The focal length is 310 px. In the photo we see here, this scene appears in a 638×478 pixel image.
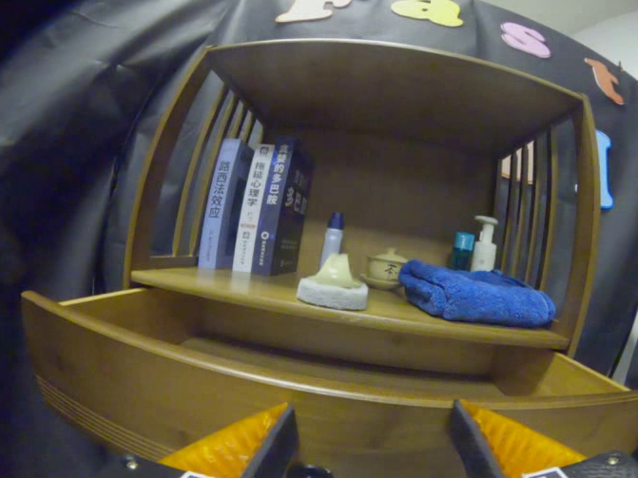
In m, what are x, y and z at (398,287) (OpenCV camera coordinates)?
(0.137, 0.095, 0.517)

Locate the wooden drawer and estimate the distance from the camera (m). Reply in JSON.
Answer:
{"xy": [350, 404], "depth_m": 0.129}

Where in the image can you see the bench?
(236, 287)

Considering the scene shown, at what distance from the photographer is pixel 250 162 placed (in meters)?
0.546

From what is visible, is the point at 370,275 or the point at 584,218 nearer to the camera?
the point at 584,218

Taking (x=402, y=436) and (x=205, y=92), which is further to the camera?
(x=205, y=92)

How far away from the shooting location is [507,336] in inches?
10.49

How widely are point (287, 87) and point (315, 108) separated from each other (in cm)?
9.3

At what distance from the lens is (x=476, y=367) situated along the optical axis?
40.3cm

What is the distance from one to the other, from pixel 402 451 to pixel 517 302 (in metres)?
0.260

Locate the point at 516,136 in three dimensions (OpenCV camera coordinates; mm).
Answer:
(352, -244, 475)

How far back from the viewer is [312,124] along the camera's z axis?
664 millimetres

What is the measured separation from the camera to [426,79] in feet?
1.294

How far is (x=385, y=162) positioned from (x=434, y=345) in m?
0.446

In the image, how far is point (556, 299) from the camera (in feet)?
2.007

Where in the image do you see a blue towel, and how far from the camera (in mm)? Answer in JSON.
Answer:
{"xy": [475, 295], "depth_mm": 297}

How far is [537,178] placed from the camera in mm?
409

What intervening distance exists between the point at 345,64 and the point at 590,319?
92.5cm

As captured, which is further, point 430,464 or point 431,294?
point 431,294

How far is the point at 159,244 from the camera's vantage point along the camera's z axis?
0.666m
